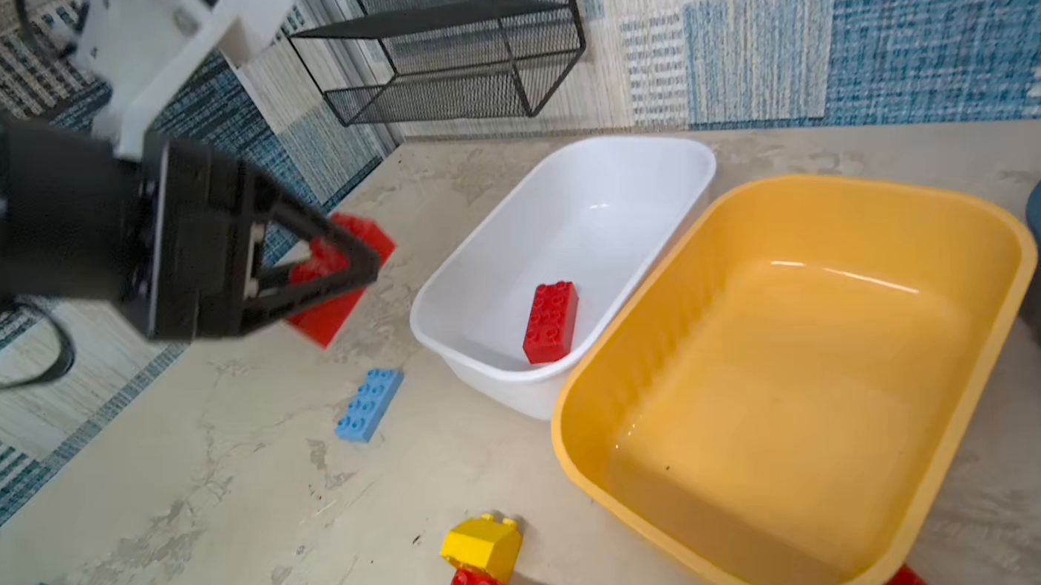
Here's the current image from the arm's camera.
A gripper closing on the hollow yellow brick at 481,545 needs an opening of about 41 millimetres.
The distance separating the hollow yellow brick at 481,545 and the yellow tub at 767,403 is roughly 186 millimetres.
